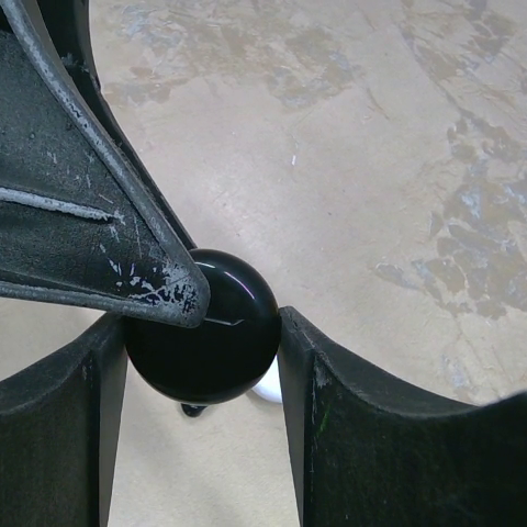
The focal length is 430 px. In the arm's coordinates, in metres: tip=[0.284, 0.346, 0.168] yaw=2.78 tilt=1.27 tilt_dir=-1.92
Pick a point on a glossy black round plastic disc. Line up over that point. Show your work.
Glossy black round plastic disc: pixel (205, 365)
Spot straight below the gripper: (203, 315)
Gap right in the picture ≈ 0.002 m
Gap up in the picture ≈ -0.020 m
Picture right, in the arm's axes = (cos(yaw), sin(yaw)) = (cos(2.78), sin(2.78)) = (-0.935, 0.354)
Picture up, in the arm's axes = (-sin(yaw), cos(yaw)) = (-0.354, -0.935)
Move = gap right · picture right + gap up · picture up = 0.002 · (-0.935, 0.354) + (-0.020) · (-0.354, -0.935) = (0.005, 0.019) m
New position = tip + move = (0.284, 0.346) + (0.005, 0.019) = (0.289, 0.365) m
Distance to move = √(0.005² + 0.019²) = 0.01965 m
Lined up before moving (within 0.02 m)? 0.01965 < 0.02, so yes
